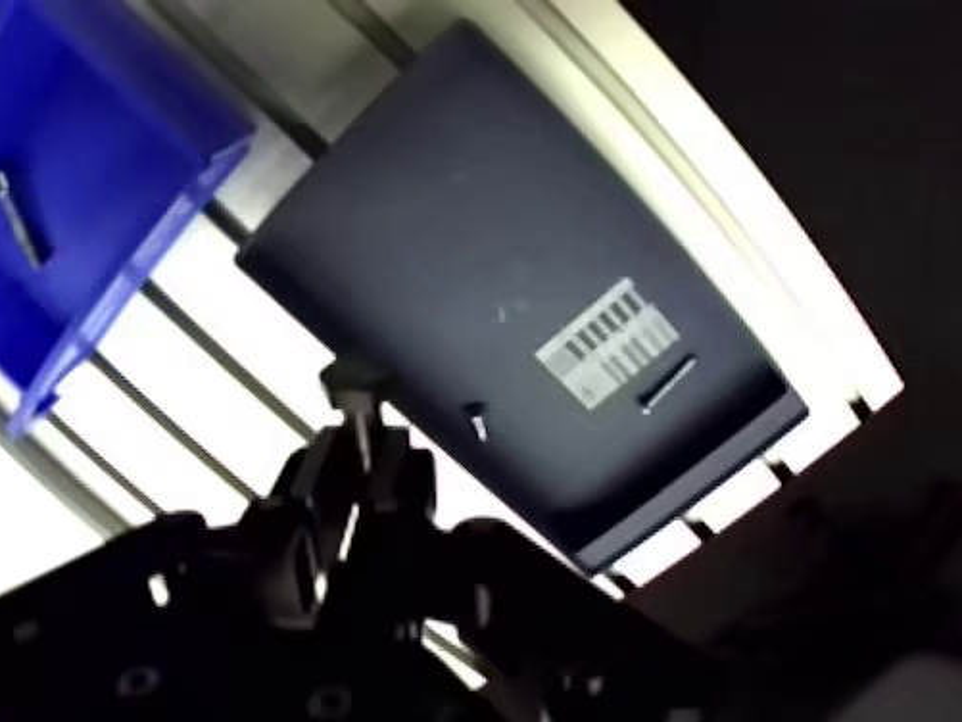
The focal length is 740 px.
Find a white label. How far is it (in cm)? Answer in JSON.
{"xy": [619, 335], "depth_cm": 30.2}
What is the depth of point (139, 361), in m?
0.32
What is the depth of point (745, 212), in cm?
28.5
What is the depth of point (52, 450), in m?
0.34
